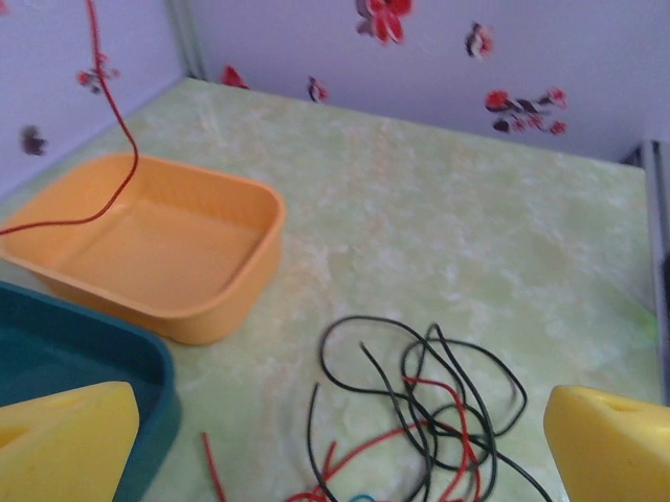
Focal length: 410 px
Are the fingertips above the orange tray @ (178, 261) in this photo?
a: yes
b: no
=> b
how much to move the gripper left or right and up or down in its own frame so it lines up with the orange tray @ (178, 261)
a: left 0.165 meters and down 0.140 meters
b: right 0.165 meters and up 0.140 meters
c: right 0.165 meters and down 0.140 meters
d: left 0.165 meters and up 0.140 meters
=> a
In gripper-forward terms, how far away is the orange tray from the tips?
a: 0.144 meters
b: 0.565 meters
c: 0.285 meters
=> c
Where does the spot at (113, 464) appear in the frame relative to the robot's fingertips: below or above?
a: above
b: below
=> b
